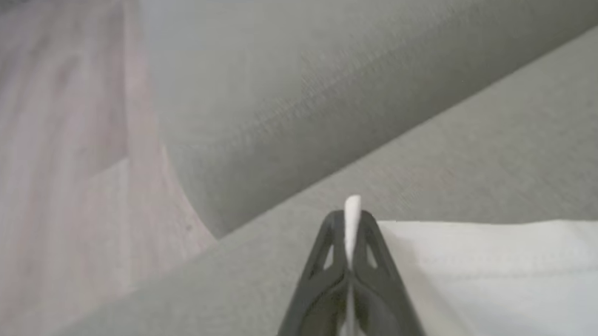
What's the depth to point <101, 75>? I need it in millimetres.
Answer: 1400
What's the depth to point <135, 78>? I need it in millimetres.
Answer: 1275
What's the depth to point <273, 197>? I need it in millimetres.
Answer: 314
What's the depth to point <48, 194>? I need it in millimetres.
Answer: 1020
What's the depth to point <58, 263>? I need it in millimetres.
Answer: 828
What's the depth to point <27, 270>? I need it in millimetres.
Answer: 856
